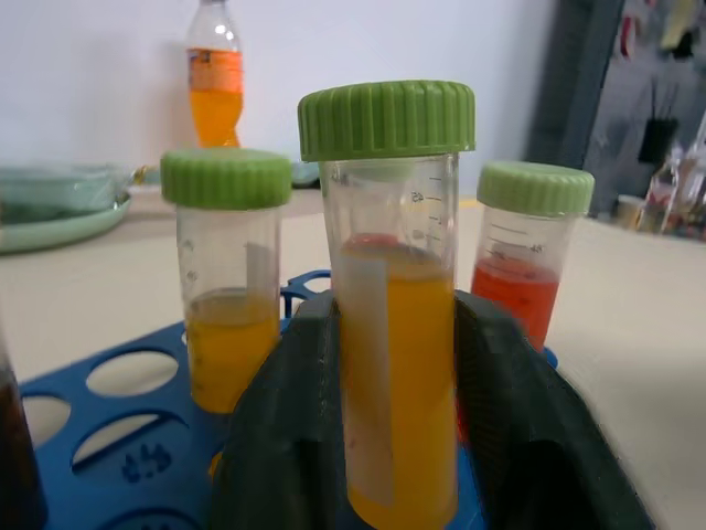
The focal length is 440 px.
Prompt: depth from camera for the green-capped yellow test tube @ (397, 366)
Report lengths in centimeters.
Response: 8.7 centimeters.

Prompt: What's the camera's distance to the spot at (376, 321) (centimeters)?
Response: 8.5 centimeters.

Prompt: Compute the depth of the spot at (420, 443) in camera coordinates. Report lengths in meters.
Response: 0.092 meters.

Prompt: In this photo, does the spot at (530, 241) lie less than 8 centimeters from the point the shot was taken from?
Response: No.

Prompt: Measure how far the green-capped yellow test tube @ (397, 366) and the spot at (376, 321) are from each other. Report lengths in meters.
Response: 0.010 meters.

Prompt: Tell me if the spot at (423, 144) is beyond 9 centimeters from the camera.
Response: No.

